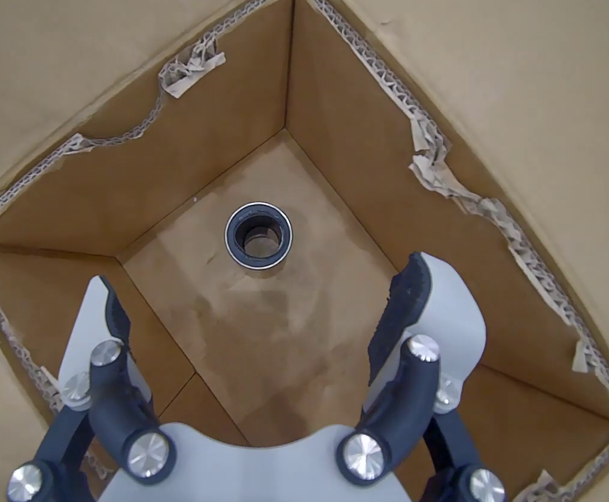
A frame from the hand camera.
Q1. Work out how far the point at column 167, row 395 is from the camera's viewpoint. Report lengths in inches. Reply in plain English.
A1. The camera sees the point at column 167, row 395 at a depth of 7.8 in.

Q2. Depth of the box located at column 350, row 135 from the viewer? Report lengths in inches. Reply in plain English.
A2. The box located at column 350, row 135 is at a depth of 7.8 in.

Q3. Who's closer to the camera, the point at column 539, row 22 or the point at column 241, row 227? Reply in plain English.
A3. Of the point at column 539, row 22 and the point at column 241, row 227, the shallower in depth is the point at column 539, row 22.

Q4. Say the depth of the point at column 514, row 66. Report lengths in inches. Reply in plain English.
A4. The range from the camera to the point at column 514, row 66 is 5.1 in.

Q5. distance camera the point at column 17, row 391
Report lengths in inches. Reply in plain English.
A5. The distance between the lens and the point at column 17, row 391 is 4.3 in.

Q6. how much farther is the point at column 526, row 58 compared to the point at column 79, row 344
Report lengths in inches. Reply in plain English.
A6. How much farther the point at column 526, row 58 is than the point at column 79, row 344 from the camera: 2.0 in.

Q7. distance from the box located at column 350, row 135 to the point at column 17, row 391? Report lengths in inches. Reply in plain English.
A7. The vector from the box located at column 350, row 135 to the point at column 17, row 391 has a length of 9.3 in.

